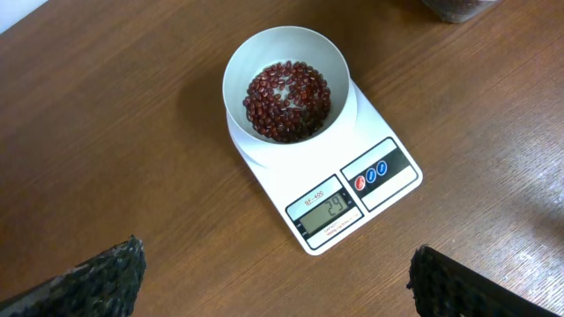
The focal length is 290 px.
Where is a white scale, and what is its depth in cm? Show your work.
Location: (330, 195)
Edges: (265, 190), (377, 113)
Apparent span = sqrt((377 - 265)^2 + (190 - 113)^2) = 136 px
Real span: about 15.2 cm
Depth = focal length * real span / apparent span = 290 * 15.2 / 136 = 32.4 cm
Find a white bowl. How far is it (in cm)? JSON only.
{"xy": [285, 43], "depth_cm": 29.4}
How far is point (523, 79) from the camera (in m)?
0.332
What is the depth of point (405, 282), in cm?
30.6
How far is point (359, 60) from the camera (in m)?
0.356
